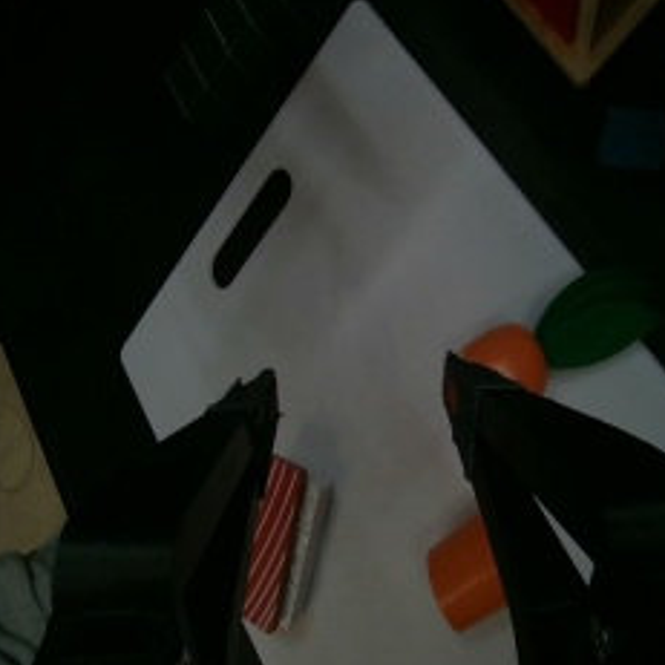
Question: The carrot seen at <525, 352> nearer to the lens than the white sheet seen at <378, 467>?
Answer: yes

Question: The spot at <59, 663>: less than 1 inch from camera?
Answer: no

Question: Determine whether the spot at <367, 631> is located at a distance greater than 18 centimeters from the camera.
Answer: yes

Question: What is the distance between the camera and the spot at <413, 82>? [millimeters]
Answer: 285 millimeters, roughly.

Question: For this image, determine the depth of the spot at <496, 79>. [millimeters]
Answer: Somewhere near 264 millimeters.

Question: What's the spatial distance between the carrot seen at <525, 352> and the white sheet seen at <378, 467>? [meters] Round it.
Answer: Approximately 0.10 meters.

